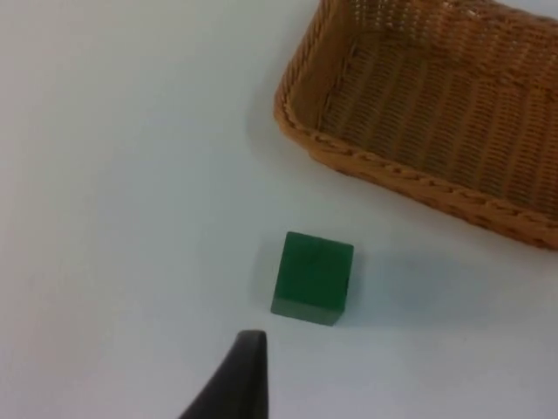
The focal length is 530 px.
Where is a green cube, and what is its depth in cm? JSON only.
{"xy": [315, 271], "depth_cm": 36.1}
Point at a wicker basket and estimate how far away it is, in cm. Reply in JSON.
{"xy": [421, 98], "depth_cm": 47.4}
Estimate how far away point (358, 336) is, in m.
0.394
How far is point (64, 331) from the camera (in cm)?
38.1
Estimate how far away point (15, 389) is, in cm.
36.3
